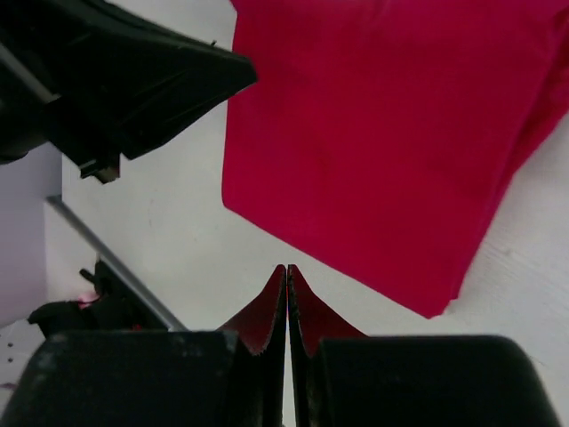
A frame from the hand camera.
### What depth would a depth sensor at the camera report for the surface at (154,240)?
50.0 centimetres

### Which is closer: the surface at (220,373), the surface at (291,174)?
The surface at (220,373)

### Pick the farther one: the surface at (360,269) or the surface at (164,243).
The surface at (164,243)

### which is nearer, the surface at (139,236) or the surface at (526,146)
The surface at (526,146)

